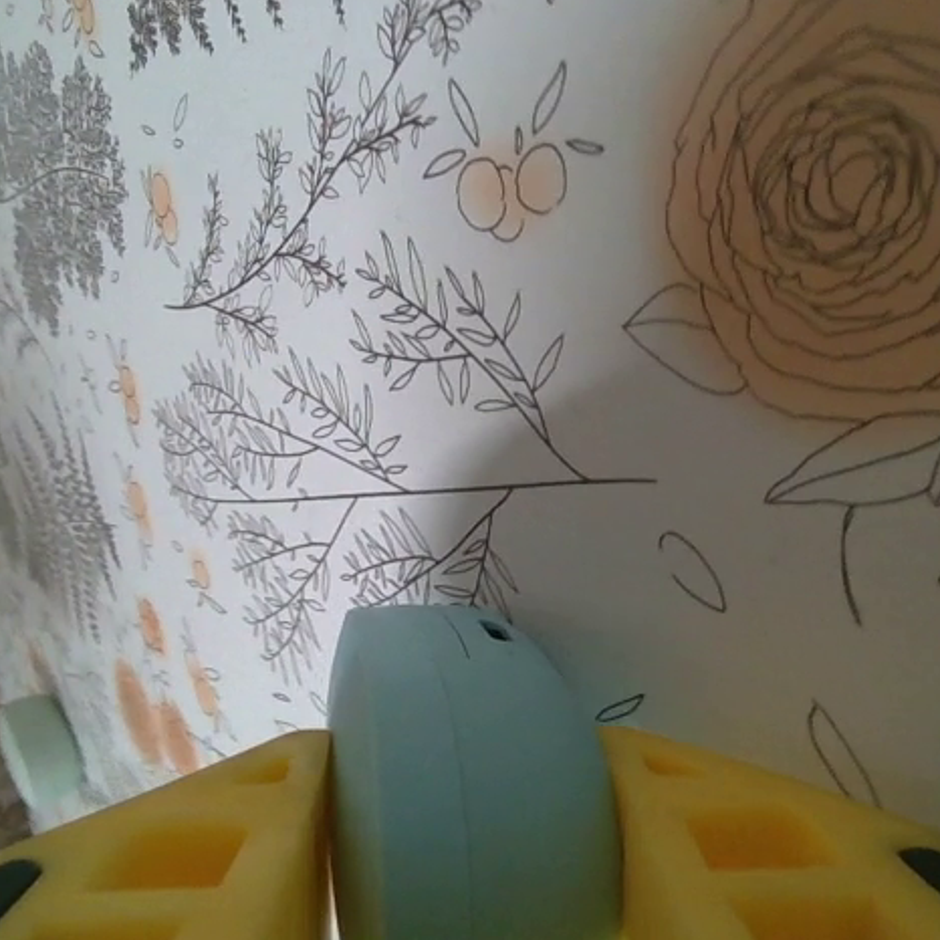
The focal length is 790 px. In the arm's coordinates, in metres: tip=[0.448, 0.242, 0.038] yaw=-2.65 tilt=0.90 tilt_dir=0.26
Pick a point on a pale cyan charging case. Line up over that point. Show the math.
Pale cyan charging case: at (452, 680)
Going straight down, the gripper lands at: (591, 700)
Gap right in the image ≈ 0.004 m
Gap up in the image ≈ 0.015 m
Image right, in the arm's axes = (cos(yaw), sin(yaw)) = (cos(-2.65), sin(-2.65)) = (-0.882, -0.472)
Image up, in the arm's axes = (-sin(yaw), cos(yaw)) = (0.472, -0.882)
Move = gap right × image right + gap up × image up = 0.004 × (-0.882, -0.472) + 0.015 × (0.472, -0.882) = (0.004, -0.015) m
Target = tip + move = (0.448, 0.242) + (0.004, -0.015) = (0.452, 0.227) m
Distance to move = √(0.004² + (-0.015)²) = 0.016 m
Lined up before moving (within 0.02 m)? 0.016 < 0.02, so yes
